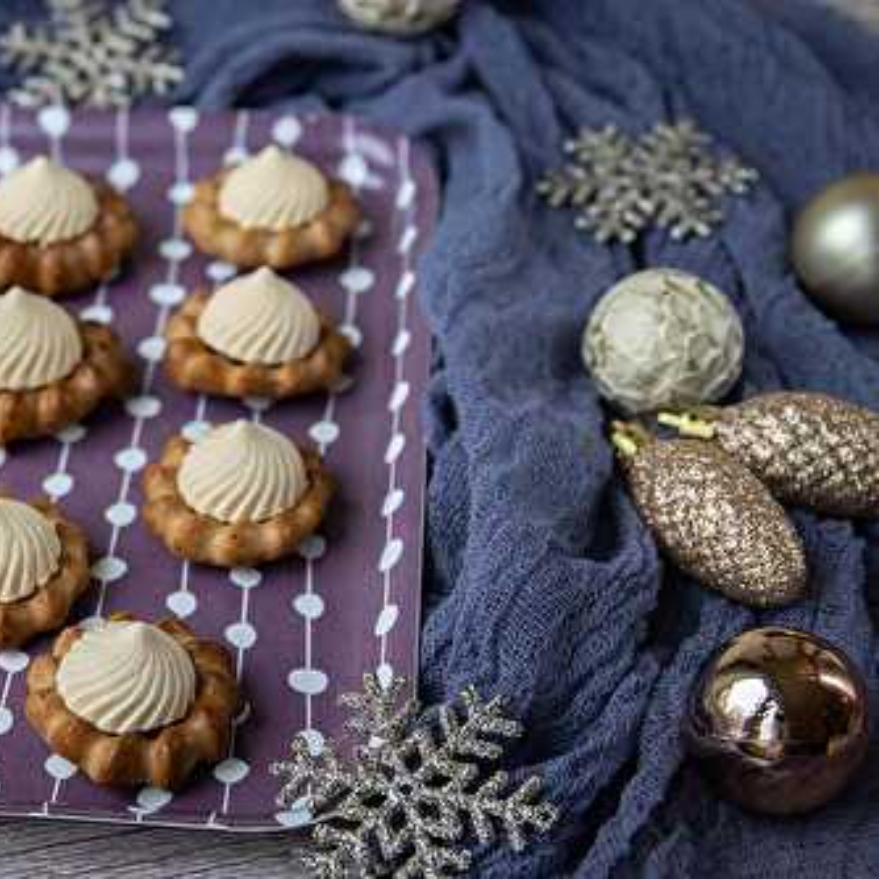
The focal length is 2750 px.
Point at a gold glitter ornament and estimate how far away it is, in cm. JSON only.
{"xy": [711, 517], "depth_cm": 87.9}
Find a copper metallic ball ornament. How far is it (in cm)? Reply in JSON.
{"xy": [777, 722], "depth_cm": 81.4}
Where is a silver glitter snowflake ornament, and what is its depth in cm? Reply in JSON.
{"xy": [646, 182], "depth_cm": 104.5}
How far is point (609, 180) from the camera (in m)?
1.047
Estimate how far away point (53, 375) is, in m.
0.975
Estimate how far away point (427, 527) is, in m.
0.926
